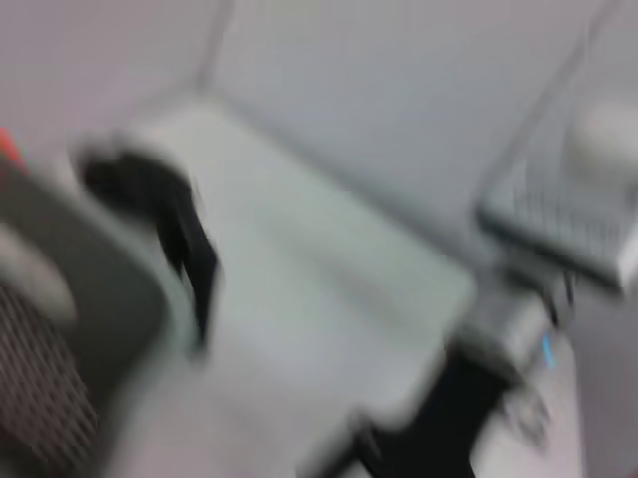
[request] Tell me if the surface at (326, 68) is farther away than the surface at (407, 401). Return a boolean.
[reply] True
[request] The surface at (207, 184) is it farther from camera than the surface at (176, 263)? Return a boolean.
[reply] True
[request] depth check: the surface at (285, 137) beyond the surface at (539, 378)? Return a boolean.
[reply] True
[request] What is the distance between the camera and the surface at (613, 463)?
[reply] About 0.838 m
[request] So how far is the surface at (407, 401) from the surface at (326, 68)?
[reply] About 0.419 m
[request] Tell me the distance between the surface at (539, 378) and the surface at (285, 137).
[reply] About 0.442 m
